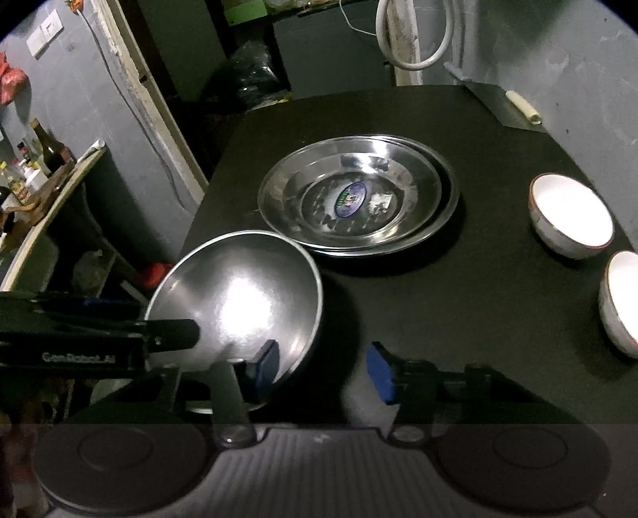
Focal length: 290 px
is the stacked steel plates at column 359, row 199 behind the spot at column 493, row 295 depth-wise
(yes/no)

Yes

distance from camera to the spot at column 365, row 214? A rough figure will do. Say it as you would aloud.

Twenty-five centimetres

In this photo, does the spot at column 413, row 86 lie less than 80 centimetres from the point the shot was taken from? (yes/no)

Yes

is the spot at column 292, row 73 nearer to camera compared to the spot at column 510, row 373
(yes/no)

No

